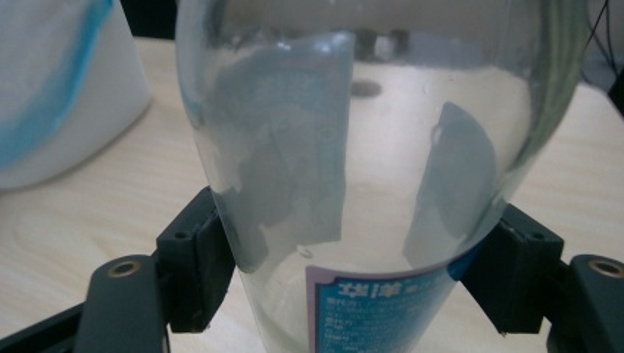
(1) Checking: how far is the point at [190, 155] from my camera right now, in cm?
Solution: Its depth is about 27.6 centimeters.
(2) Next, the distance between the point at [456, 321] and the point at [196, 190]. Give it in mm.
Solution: About 192 millimeters, straight-line.
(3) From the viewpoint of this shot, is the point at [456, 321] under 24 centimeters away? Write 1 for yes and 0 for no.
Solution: 1
